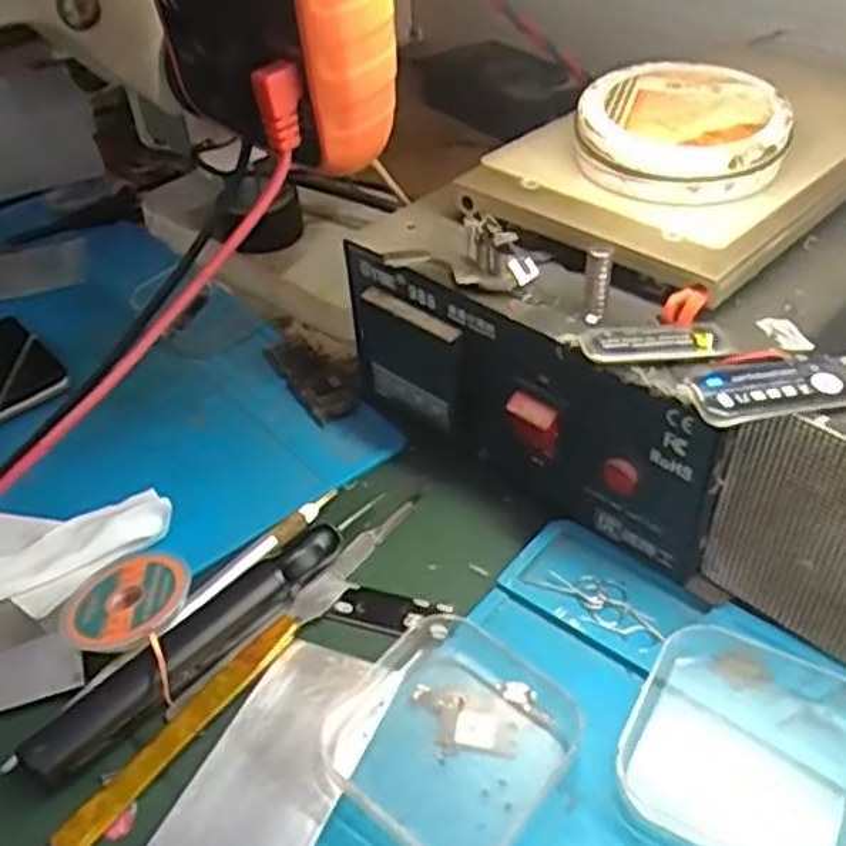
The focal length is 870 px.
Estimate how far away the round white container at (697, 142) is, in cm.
31.0
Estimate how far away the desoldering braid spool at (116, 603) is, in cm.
30.3
